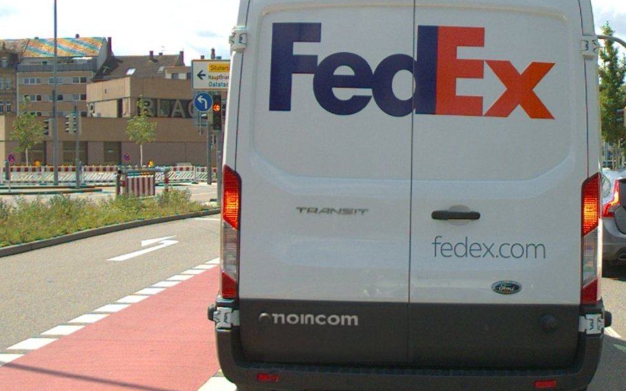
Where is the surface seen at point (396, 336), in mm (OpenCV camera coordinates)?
(399, 642, 5021)

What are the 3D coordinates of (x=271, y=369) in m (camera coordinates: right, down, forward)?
(-0.20, 0.80, 5.21)

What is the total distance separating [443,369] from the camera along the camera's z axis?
502cm

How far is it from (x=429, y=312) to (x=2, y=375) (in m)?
3.92

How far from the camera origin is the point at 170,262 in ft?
52.4

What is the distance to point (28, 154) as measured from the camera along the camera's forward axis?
233ft

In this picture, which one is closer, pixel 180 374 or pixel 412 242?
pixel 412 242

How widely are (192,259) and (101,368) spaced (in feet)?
28.0

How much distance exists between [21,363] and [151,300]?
364 cm

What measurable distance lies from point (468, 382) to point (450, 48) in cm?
156

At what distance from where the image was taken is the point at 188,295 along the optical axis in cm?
1221

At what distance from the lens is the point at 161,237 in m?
20.6

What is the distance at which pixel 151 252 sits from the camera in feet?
57.6

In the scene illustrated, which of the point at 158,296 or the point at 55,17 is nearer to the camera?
the point at 158,296

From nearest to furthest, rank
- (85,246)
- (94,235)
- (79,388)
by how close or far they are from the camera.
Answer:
(79,388) → (85,246) → (94,235)

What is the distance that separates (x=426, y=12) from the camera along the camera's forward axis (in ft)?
17.1

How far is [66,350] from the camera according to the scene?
8751 millimetres

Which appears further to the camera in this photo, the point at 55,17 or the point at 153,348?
the point at 55,17

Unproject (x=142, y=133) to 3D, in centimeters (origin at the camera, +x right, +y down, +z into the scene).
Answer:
(-1161, -410, 7415)

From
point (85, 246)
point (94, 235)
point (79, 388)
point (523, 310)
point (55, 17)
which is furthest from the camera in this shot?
point (55, 17)

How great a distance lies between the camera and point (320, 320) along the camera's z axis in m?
5.26

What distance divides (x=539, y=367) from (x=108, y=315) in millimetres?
6482

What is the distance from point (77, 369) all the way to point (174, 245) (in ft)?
35.9
